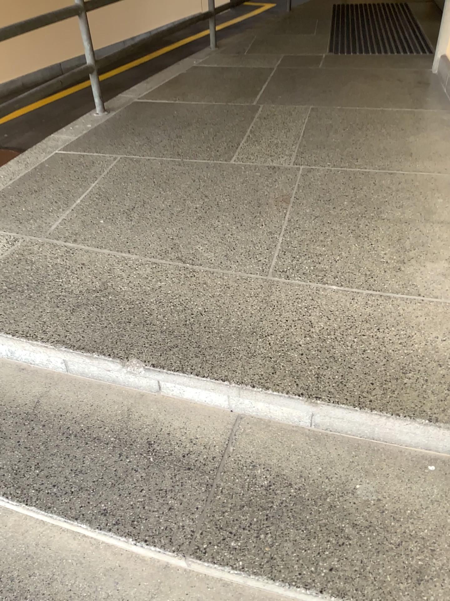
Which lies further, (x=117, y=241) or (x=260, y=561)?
(x=117, y=241)

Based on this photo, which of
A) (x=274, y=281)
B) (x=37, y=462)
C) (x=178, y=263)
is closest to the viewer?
(x=37, y=462)

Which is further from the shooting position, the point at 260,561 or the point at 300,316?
the point at 300,316

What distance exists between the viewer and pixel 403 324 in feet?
4.00

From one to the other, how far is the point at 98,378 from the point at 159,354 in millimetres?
237

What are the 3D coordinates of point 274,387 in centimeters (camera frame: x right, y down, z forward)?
(11, 21, 109)

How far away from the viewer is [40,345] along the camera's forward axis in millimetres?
1265

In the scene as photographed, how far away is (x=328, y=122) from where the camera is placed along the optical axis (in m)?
2.31

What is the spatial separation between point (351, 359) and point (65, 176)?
4.57 feet

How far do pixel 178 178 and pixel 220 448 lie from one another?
44.4 inches

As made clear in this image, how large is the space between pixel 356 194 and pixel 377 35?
98.6 inches

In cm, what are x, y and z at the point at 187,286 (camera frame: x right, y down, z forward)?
(-10, -2, 138)

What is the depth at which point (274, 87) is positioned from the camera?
9.11 ft

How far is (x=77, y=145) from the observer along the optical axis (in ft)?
7.29

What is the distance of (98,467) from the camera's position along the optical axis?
112cm

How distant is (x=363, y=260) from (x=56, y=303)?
876 millimetres

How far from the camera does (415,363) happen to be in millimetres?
1117

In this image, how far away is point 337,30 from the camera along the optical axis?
3775mm

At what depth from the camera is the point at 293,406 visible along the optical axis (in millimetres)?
1124

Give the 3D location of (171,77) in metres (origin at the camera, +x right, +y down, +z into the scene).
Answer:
(-0.33, -1.34, 3.07)

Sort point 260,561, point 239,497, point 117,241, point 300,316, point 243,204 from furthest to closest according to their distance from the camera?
point 243,204
point 117,241
point 300,316
point 239,497
point 260,561

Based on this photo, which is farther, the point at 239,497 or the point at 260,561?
the point at 239,497

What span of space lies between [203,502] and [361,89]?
2.37 metres
